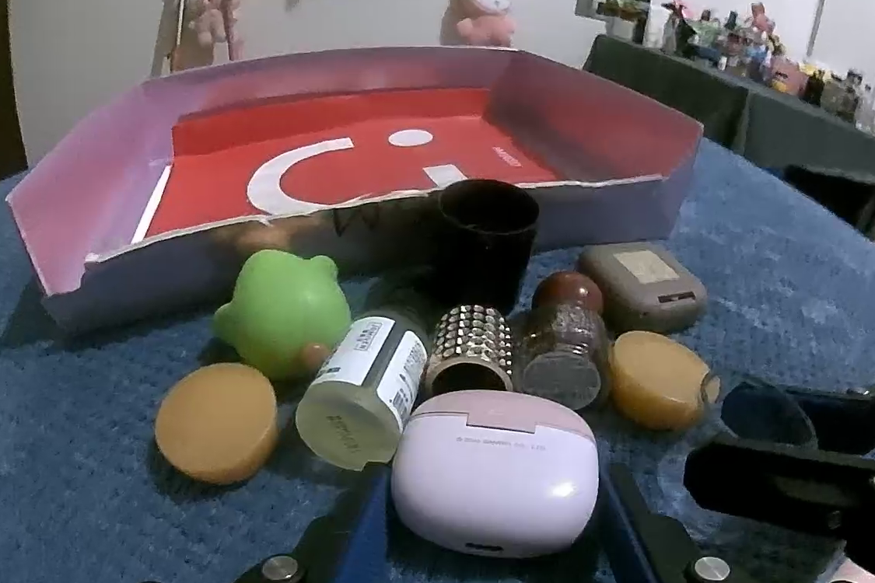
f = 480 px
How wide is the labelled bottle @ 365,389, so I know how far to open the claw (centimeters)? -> 2.4cm
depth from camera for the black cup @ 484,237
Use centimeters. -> 14.4cm
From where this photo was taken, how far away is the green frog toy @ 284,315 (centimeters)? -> 12.0cm
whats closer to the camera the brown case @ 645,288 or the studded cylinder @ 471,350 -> The studded cylinder
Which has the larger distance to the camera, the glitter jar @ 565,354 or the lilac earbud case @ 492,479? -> The glitter jar
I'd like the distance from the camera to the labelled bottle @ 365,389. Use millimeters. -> 107mm
